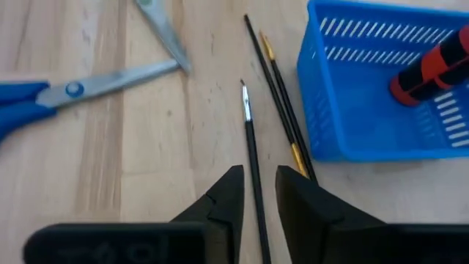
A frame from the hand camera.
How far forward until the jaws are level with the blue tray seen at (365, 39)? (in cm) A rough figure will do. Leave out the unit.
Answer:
11
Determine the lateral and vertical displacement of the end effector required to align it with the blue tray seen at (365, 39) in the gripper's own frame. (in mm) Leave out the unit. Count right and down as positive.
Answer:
+93, -59
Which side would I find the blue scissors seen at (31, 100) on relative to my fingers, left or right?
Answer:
left
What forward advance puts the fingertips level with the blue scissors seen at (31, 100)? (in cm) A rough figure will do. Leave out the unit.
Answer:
5
